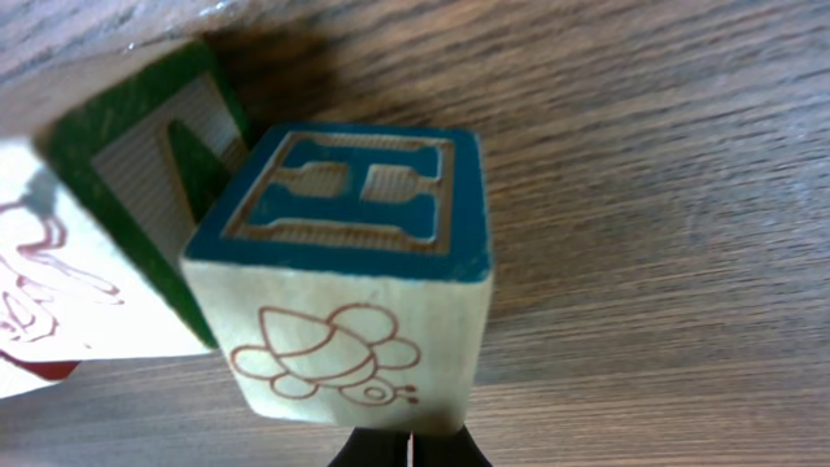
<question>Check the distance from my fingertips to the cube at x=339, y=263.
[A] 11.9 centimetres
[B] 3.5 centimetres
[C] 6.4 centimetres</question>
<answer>[C] 6.4 centimetres</answer>
